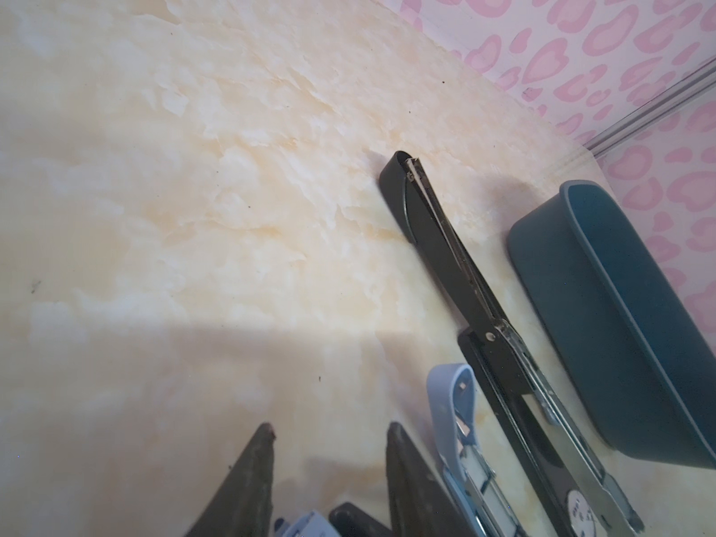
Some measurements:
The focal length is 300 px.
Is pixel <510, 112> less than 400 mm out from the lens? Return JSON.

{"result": false}

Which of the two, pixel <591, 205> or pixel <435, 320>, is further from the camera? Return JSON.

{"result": "pixel <591, 205>"}

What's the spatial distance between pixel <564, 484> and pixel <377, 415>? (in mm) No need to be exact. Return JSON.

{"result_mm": 154}

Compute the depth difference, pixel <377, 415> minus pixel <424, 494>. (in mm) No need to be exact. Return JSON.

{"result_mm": 103}

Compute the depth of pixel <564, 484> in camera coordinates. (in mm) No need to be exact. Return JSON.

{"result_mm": 222}

